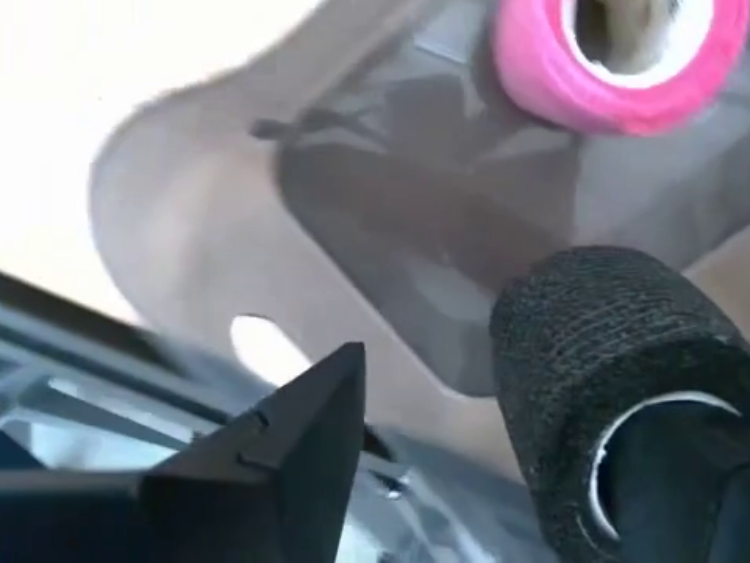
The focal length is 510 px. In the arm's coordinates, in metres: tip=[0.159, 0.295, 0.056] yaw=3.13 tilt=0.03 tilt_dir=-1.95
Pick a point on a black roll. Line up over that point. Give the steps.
Black roll: at (632, 376)
Where the gripper would land: (451, 260)
Gap right in the picture ≈ 0.025 m
Gap up in the picture ≈ 0.009 m (as if seen from straight overhead; perspective puts the point's pixel below the landing spot)
Picture right, in the arm's axes = (cos(yaw), sin(yaw)) = (cos(3.13), sin(3.13)) = (-1.000, 0.012)
Picture up, in the arm's axes = (-sin(yaw), cos(yaw)) = (-0.012, -1.000)
Move = gap right × picture right + gap up × picture up = 0.025 × (-1.000, 0.012) + 0.009 × (-0.012, -1.000) = (-0.025, -0.009) m
Target = tip + move = (0.159, 0.295) + (-0.025, -0.009) = (0.134, 0.286) m
Distance to move = √((-0.025)² + (-0.009)²) = 0.027 m
Lined up to begin with (within 0.02 m)? 0.027 ≥ 0.02, so no
